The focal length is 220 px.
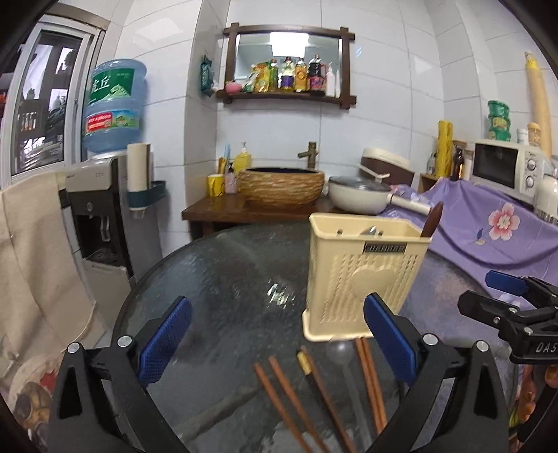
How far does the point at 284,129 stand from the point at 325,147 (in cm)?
25.5

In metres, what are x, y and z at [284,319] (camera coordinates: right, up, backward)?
(0.008, -0.129, -0.307)

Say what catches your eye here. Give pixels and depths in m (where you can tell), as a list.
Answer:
- cream utensil basket [362,275]: 0.220 m
- round glass tabletop [226,278]

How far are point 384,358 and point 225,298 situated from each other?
26.7 centimetres

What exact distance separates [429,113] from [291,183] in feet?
3.763

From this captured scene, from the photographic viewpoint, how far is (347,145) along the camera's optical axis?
3.668 ft

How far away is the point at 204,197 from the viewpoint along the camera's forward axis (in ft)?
3.440

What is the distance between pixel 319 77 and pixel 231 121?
1.807ft

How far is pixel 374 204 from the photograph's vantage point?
2.566 ft

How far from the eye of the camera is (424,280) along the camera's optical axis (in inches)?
15.55

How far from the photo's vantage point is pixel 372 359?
223mm

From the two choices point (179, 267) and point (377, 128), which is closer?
point (179, 267)

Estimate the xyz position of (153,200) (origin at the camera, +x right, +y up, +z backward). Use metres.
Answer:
(-0.466, 0.125, -0.695)

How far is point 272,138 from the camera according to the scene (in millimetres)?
1122

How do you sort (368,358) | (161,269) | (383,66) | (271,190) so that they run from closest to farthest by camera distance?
(368,358) < (161,269) < (271,190) < (383,66)

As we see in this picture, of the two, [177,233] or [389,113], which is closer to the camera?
[177,233]

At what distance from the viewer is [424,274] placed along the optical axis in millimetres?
417

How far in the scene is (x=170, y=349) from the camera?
0.076m
